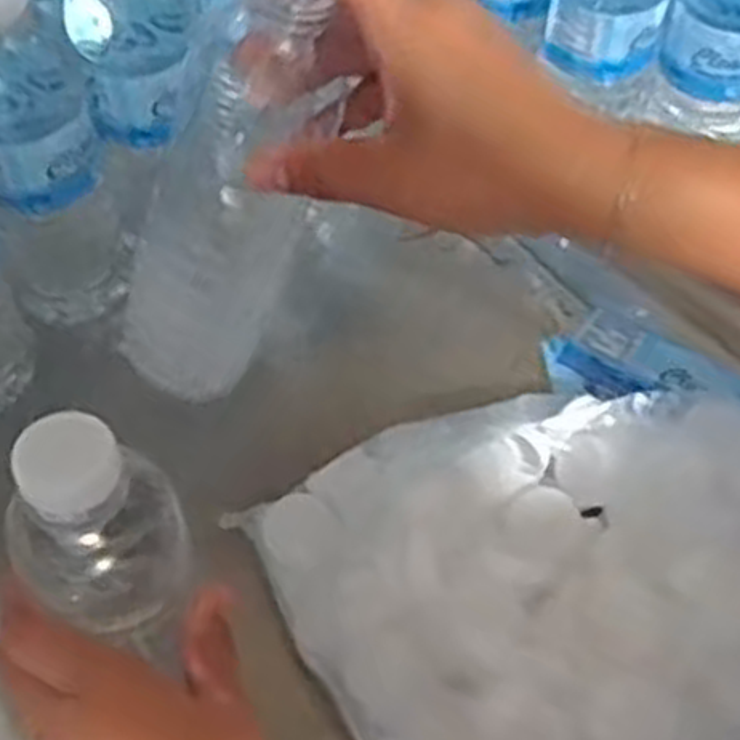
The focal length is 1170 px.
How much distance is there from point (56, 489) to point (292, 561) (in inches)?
7.40

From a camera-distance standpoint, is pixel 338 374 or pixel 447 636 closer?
pixel 447 636

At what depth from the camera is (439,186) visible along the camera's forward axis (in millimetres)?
393

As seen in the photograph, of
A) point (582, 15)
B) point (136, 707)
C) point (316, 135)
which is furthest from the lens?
point (582, 15)

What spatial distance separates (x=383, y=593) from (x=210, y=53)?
0.852 ft

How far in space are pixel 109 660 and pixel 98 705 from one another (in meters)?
0.016

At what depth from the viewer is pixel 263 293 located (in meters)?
0.609

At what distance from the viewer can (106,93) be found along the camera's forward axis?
520mm

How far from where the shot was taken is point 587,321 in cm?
61.9

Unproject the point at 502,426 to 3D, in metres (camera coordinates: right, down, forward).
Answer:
(0.057, 0.025, 0.514)

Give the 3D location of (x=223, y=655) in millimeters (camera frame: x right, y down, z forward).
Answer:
(-52, 102, 412)

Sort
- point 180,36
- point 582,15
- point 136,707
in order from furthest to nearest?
point 582,15, point 180,36, point 136,707

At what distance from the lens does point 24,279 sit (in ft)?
1.897

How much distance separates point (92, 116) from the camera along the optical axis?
0.532m

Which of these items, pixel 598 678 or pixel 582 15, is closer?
pixel 598 678

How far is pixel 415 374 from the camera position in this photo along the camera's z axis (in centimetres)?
61.0

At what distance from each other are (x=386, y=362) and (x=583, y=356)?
10.0cm

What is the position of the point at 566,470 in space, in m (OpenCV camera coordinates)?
(0.084, 0.044, 0.515)

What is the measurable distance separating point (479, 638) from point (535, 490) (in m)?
0.072

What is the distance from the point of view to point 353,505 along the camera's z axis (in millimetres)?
504

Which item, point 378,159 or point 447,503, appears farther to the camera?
point 447,503

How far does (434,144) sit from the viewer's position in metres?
0.389
